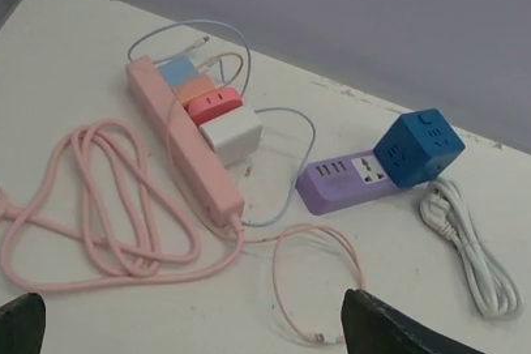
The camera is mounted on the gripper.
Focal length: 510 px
Input: Project the fingertip-to-blue socket block @ (420, 144) vector onto the approach axis: how long is it in centimetres? Digits only.
Output: 31.9
Input: Would the gripper have to move left or right to meet the blue socket block @ (420, 144)?
Output: right
Input: Would the gripper still be short of the red plug block @ (212, 105) after advancing 50 centimeters in the direction it points?
Output: no
